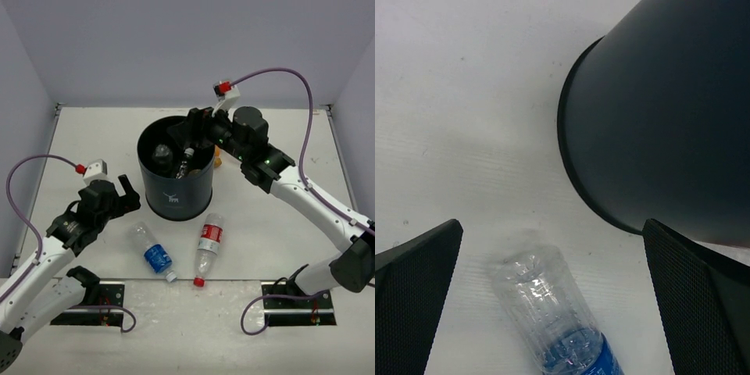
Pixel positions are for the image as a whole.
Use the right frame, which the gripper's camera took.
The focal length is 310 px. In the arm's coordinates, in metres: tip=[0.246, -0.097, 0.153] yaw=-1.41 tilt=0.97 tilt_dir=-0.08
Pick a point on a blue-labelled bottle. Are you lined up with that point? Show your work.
Blue-labelled bottle: pixel (544, 301)
Where the gripper would land if lowered straight down: (503, 228)
Offset right in the image: about 0.042 m
Offset up in the image: about -0.072 m
Image right, in the arm's axes = (cos(yaw), sin(yaw)) = (cos(-1.41), sin(-1.41)) = (0.160, -0.987)
Image up, in the arm's axes = (-sin(yaw), cos(yaw)) = (0.987, 0.160)
Move = offset right * image right + offset up * image up = 0.042 * (0.160, -0.987) + (-0.072) * (0.987, 0.160) = (-0.064, -0.053) m
New position = tip + move = (0.246, -0.097) + (-0.064, -0.053) = (0.182, -0.150) m
Distance to move = sqrt((-0.064)^2 + (-0.053)^2) = 0.083 m
Lined up (within 0.02 m)? 0.083 >= 0.02, so no
